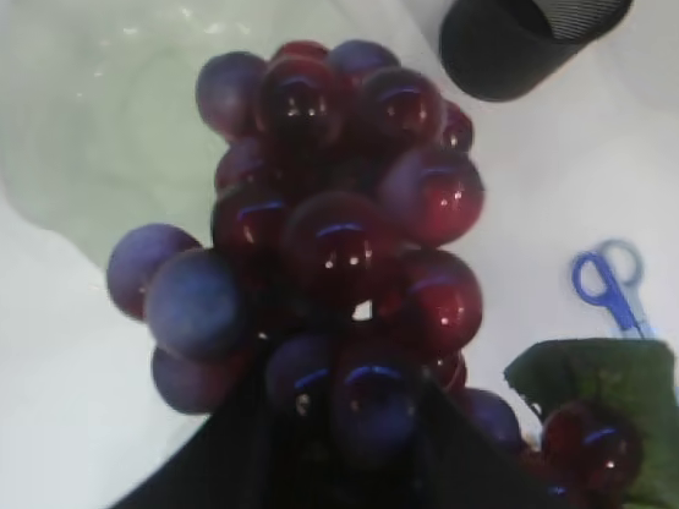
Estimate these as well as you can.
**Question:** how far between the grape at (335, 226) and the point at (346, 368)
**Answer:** About 2.1 cm.

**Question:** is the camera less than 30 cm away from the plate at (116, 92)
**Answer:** No.

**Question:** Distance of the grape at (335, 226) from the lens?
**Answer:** About 9.2 cm.

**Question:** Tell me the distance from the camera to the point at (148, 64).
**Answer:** About 38.9 cm.

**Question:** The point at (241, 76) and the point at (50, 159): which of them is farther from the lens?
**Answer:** The point at (50, 159).

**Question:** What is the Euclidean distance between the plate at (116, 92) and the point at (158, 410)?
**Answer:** About 20.5 cm.

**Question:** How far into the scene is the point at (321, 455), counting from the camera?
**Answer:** About 9.2 cm.

